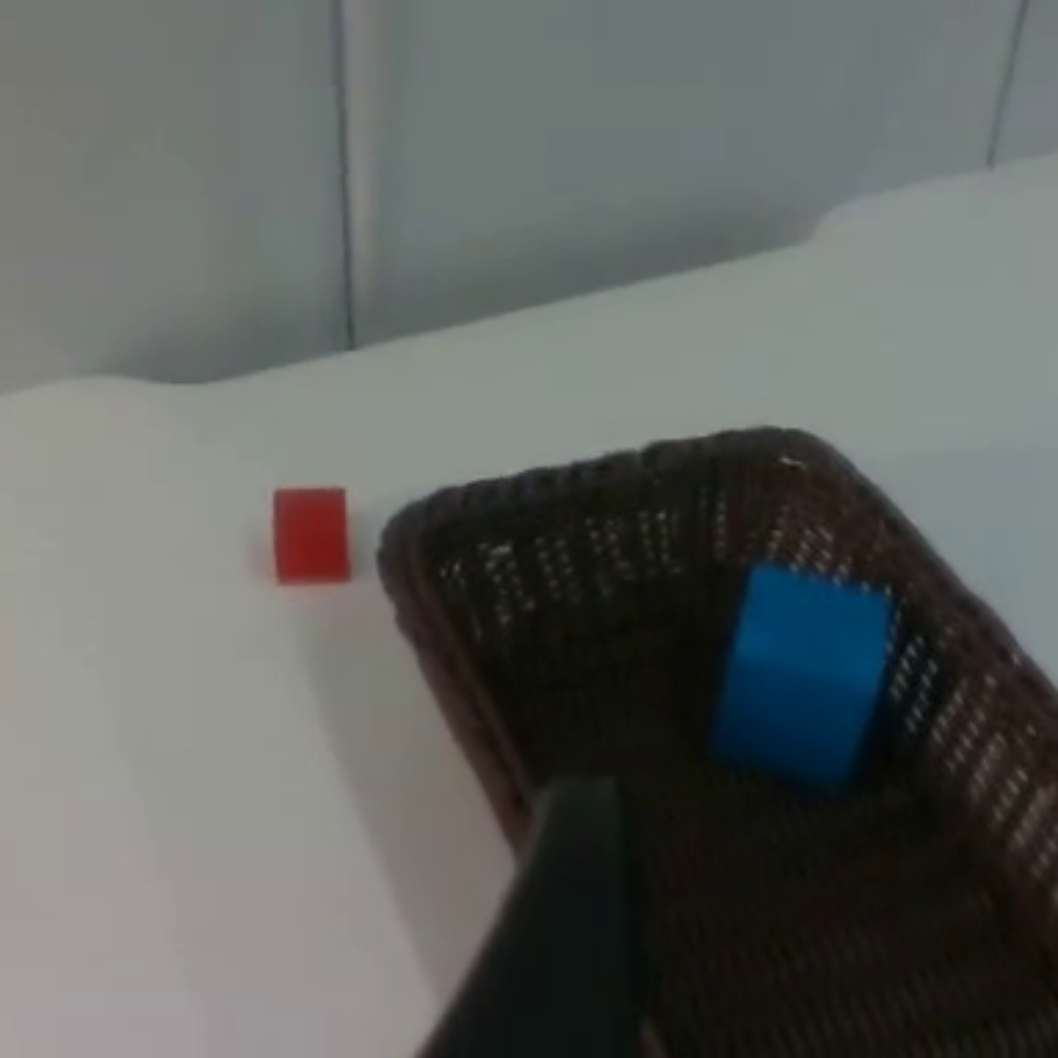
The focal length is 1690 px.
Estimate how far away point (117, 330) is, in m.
0.791
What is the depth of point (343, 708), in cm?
62.7
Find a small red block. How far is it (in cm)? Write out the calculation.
Location: (310, 512)
Endpoints: (312, 487), (312, 581)
Span in the image = 581 - 487 = 94 px
Physical span ≈ 3.8 cm
Depth = focal length × physical span / span in the image = 1690 × 3.8 / 94 = 68.3 cm
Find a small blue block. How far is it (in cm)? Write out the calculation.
Location: (813, 636)
Endpoints: (779, 771), (827, 581)
Span in the image = √((827 - 779)² + (771 - 581)²) = 196 px
Physical span ≈ 6.8 cm
Depth = focal length × physical span / span in the image = 1690 × 6.8 / 196 = 58.6 cm
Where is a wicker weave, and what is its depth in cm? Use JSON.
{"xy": [995, 899], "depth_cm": 55.5}
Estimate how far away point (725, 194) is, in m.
0.914
